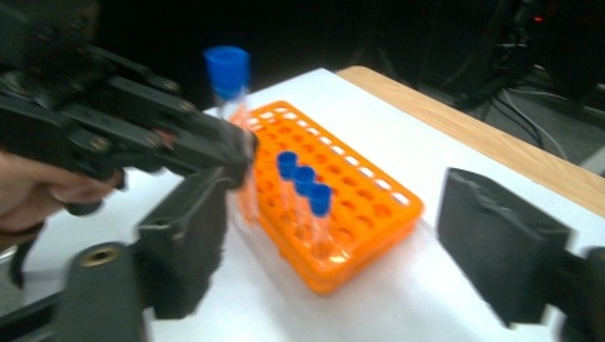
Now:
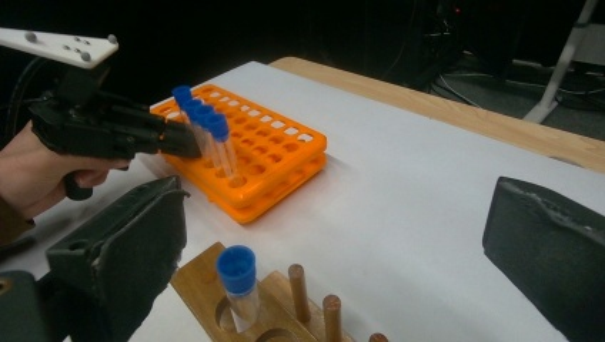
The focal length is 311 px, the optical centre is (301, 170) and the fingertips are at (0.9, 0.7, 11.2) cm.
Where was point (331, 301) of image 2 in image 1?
out of view
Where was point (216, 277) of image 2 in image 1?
out of view
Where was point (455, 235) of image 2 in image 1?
out of view
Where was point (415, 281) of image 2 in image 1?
out of view
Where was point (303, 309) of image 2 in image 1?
out of view
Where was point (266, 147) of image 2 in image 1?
[353, 203]
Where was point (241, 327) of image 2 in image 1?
out of view
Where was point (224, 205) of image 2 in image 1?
[300, 269]
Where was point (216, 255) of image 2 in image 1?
out of view
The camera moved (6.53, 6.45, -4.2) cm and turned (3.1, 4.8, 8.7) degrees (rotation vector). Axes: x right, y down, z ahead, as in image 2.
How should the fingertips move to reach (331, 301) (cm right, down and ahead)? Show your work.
Match in image 1: out of view, so can't triangulate
Depth ≈ 16.6 cm
Right of the camera = (x − centre x) × depth / focal length = (331 − 301) × 16.6 / 311 = 1.6 cm
Down from the camera = (y − centre y) × depth / focal length = (301 − 170) × 16.6 / 311 = 7.0 cm
Offset = (right, down, depth) − fingertips = (1.6, 7.0, 16.6) − (0.9, 0.7, 11.2) = (0.7, 6.3, 5.4) cm
Would the fingertips close on that exact spot? no
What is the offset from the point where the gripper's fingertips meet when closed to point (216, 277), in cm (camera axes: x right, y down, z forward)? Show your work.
Match in image 1: out of view, so can't triangulate
Depth ≈ 17.1 cm
Right of the camera = (x − centre x) × depth / focal length = (216 − 301) × 17.1 / 311 = -4.7 cm
Down from the camera = (y − centre y) × depth / focal length = (277 − 170) × 17.1 / 311 = 5.9 cm
Offset = (right, down, depth) − fingertips = (-4.7, 5.9, 17.1) − (0.9, 0.7, 11.2) = (-5.6, 5.2, 5.9) cm
Would the fingertips close on that exact spot? no
